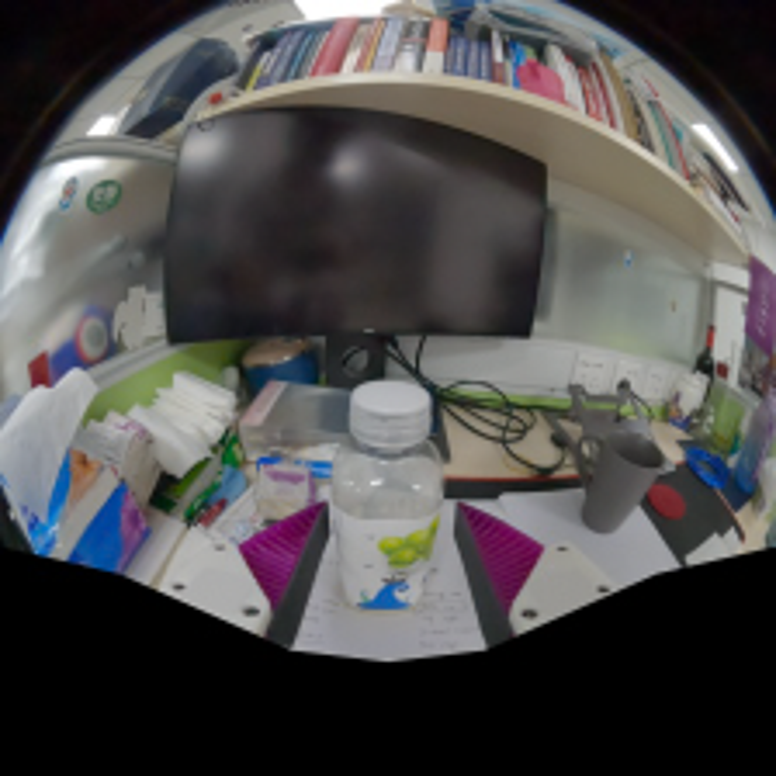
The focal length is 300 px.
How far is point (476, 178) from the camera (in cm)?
34.2
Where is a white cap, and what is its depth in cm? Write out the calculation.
Pixel: (393, 410)
Endpoints: (351, 417), (431, 417)
Size in the image = 431 - 351 = 80 px
True size ≈ 3.8 cm
Distance = focal length · true size / size in the image = 300 · 3.8 / 80 = 14.2 cm
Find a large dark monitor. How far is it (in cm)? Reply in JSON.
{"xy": [358, 216], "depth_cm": 33.7}
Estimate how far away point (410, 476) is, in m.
0.142
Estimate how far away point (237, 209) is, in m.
0.292
